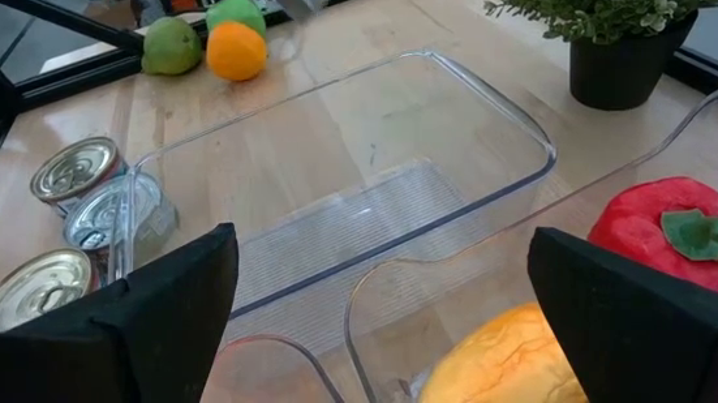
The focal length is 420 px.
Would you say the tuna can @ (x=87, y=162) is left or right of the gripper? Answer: left
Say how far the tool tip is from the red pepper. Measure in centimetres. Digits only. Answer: 17.2
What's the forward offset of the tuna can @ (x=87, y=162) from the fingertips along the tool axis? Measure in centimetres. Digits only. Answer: 29.0
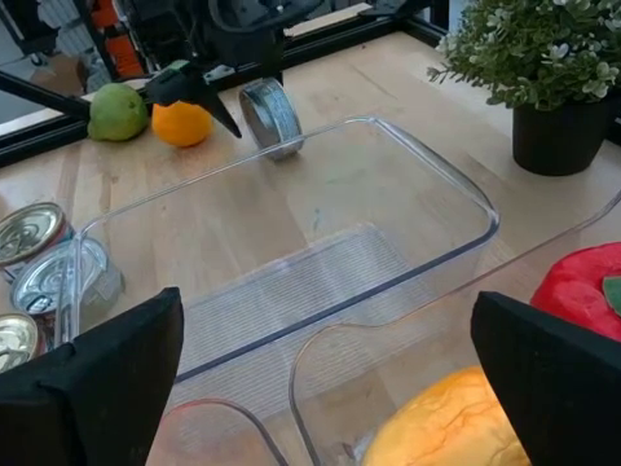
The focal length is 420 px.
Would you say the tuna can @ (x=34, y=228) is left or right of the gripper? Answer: left
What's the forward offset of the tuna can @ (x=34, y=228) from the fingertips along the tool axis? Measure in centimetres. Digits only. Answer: 28.9
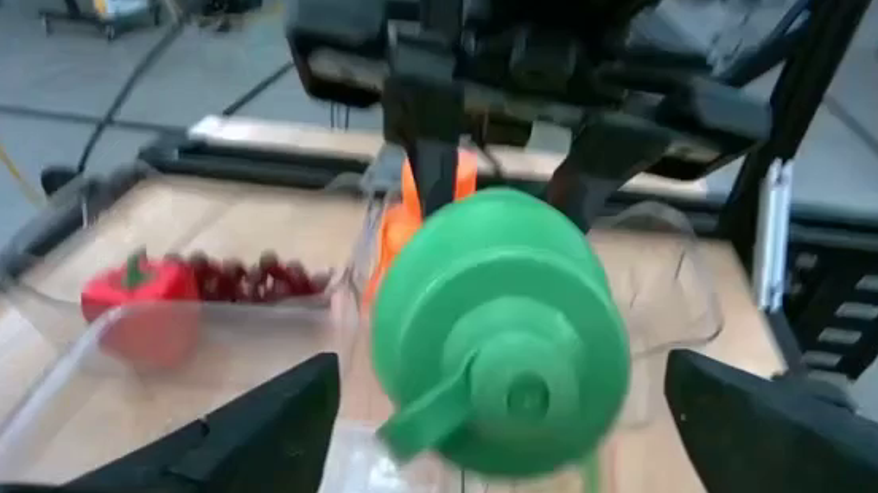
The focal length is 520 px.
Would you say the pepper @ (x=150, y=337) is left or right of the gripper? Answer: left
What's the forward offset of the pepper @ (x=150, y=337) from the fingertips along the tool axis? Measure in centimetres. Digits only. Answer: 23.2
